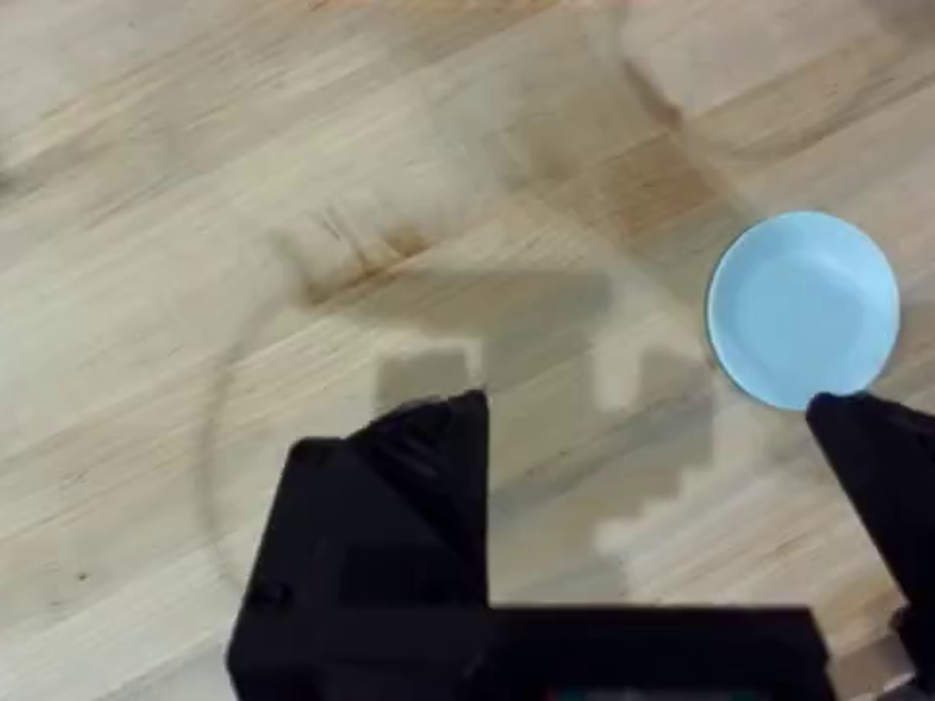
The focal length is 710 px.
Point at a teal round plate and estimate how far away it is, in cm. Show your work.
Position in the image: (803, 300)
Edges: (711, 339), (895, 277)
Apparent span = √((895 − 711)² + (339 − 277)²) = 194 px
Actual span ≈ 11.5 cm
Depth = focal length × actual span / apparent span = 710 × 11.5 / 194 = 42.1 cm
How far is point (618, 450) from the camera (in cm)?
40.9
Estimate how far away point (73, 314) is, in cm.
38.4
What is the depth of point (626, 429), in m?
0.41
